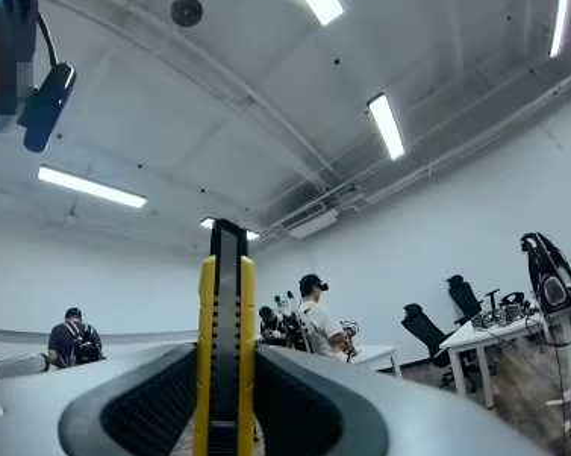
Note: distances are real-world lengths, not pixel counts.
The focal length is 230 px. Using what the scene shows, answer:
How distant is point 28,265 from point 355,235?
4879 millimetres

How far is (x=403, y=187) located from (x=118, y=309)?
4646 millimetres

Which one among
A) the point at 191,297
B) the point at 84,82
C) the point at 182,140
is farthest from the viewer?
the point at 191,297

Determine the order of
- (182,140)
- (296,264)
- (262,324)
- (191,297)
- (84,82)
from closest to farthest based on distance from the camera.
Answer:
(84,82), (182,140), (262,324), (191,297), (296,264)

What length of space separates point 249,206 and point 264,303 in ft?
6.769

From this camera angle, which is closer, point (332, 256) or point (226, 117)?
point (226, 117)

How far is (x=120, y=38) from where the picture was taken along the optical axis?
1.151 meters

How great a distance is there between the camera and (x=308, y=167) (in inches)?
129.33

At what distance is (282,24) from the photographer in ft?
5.754

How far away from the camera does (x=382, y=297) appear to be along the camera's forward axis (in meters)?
3.514

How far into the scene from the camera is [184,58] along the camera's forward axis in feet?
5.409

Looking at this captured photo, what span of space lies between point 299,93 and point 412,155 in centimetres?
206.7

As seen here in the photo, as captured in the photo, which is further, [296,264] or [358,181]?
[296,264]

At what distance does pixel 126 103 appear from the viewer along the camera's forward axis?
5.637 feet

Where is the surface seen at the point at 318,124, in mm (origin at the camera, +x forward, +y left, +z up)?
(3008, -483, 1376)

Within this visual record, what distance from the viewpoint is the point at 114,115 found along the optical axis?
68.85 inches

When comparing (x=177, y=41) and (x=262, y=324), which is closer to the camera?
(x=177, y=41)

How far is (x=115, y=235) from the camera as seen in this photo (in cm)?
290.8

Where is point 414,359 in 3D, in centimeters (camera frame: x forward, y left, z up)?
(306.2, -199.9, -189.9)

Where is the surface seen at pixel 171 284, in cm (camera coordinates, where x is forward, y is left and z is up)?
(347.2, 189.5, -96.4)

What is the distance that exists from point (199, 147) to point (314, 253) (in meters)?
2.745

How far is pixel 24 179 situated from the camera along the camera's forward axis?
1.623m

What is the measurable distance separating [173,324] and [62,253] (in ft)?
6.663
